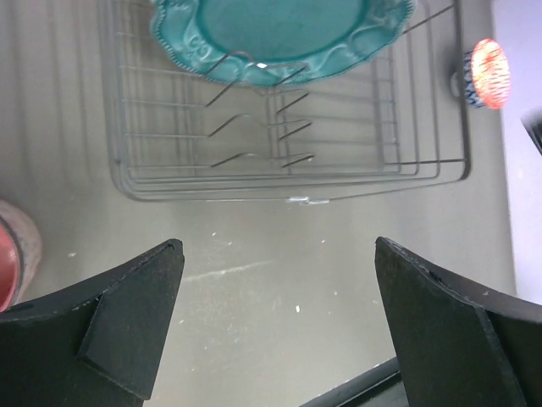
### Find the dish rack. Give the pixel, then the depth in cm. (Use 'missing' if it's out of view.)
287,161, 40.1 cm

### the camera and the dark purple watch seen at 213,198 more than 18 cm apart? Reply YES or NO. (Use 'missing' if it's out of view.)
missing

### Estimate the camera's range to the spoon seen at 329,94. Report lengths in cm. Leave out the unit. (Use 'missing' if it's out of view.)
missing

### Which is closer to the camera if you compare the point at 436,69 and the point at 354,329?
point at 354,329

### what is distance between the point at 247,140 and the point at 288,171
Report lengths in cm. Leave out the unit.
6.4

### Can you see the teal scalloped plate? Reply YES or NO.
YES

